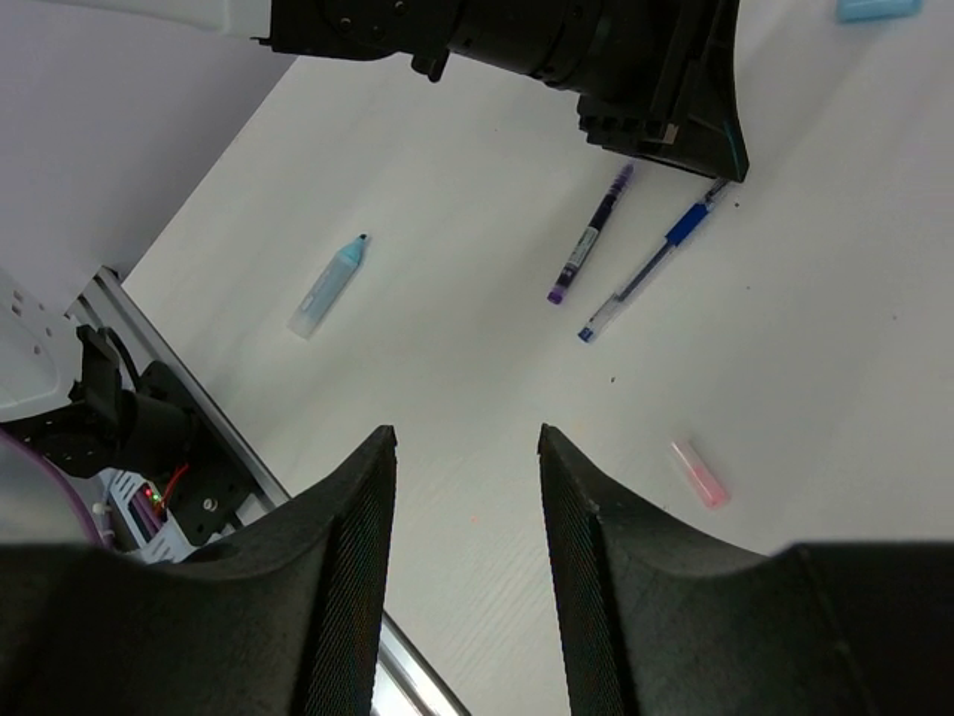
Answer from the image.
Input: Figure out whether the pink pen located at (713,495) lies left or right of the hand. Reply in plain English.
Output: From the hand's current position, the pink pen located at (713,495) is to the right.
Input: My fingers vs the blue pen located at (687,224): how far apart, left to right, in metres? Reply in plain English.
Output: The horizontal offset in the image from the tool tip to the blue pen located at (687,224) is 0.141 metres right.
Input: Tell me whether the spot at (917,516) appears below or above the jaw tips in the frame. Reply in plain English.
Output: In the frame, the spot at (917,516) is below the jaw tips.
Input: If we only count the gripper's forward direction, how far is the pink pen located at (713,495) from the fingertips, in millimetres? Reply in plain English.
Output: Moving straight along its axis, the tool tip reaches the level of the pink pen located at (713,495) after 66 millimetres.
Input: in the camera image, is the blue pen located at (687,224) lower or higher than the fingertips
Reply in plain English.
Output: The blue pen located at (687,224) is higher in the camera image.
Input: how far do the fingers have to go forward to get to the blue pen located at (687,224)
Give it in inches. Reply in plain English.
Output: The blue pen located at (687,224) lies ahead of the gripper tips, along the gripper axis, by 8.9 inches.
